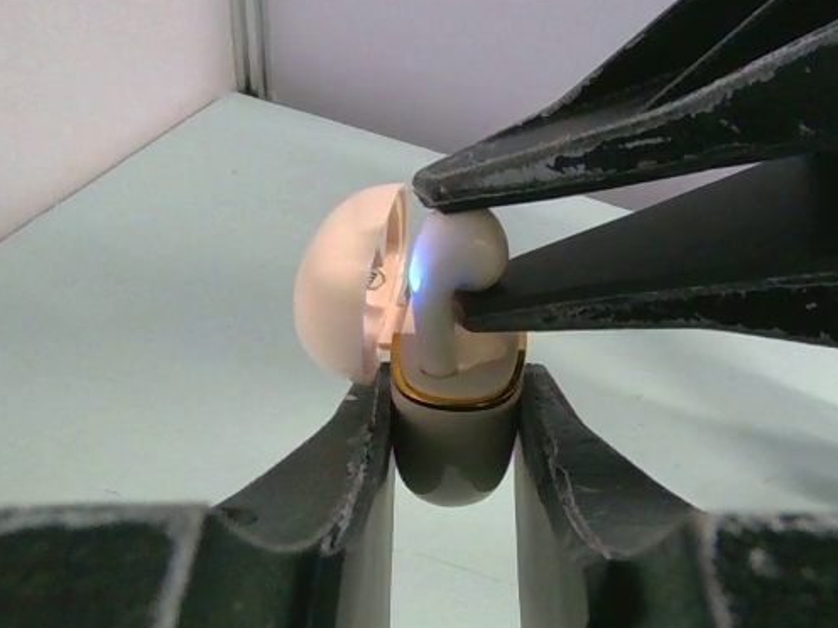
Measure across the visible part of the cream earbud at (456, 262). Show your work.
Physical span ~ 2.4 cm
Endpoints: (417, 348), (480, 211)
Span in the image = sqrt((480 - 417)**2 + (348 - 211)**2) = 151 px
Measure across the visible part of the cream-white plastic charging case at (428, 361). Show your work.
Physical span ~ 5.3 cm
Endpoints: (323, 221), (506, 465)
Span in the image = sqrt((506 - 323)**2 + (465 - 221)**2) = 305 px
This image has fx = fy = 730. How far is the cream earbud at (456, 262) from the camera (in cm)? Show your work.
Depth = focal length * physical span / span in the image = 730 * 2.4 / 151 = 11.6 cm
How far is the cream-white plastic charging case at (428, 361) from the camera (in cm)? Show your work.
Depth = focal length * physical span / span in the image = 730 * 5.3 / 305 = 12.7 cm
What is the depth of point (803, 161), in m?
0.12
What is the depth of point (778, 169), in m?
0.12
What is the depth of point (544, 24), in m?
0.72
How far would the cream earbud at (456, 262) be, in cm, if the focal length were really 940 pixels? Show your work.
Depth = focal length * physical span / span in the image = 940 * 2.4 / 151 = 14.9 cm
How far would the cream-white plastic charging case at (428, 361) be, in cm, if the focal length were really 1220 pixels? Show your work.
Depth = focal length * physical span / span in the image = 1220 * 5.3 / 305 = 21.2 cm
